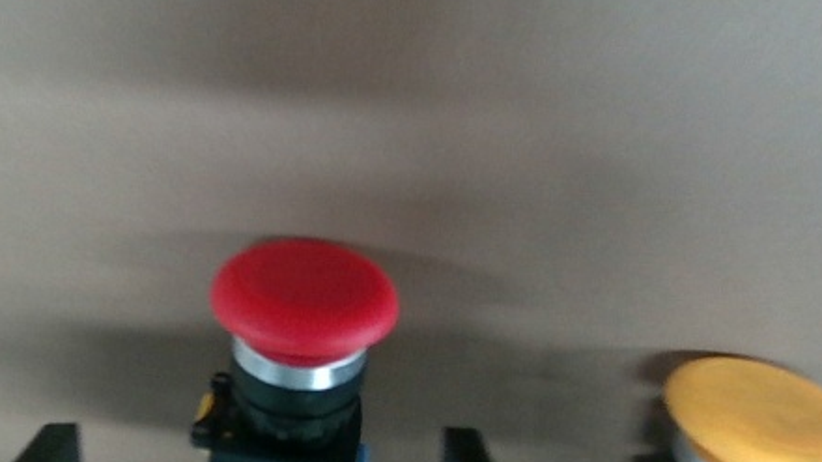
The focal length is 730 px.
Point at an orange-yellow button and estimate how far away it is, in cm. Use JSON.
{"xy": [778, 433], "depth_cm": 14.6}
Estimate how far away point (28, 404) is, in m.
0.192
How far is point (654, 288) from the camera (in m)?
0.163
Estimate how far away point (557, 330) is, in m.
0.169
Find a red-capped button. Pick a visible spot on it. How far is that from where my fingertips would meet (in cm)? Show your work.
Where the fingertips would meet: pixel (267, 455), depth ≈ 16.4 cm
Red-capped button: pixel (307, 302), depth ≈ 15.0 cm
Ahead = object depth - fingertip depth = 15.0 - 16.4 = -1.4 cm
Right of the fingertips ≈ 0.9 cm
Down from the fingertips ≈ -3.7 cm
Total distance = √(ahead² + right² + down²) = √((-1.4)² + 0.9² + (-3.7)²) = 4.1 cm
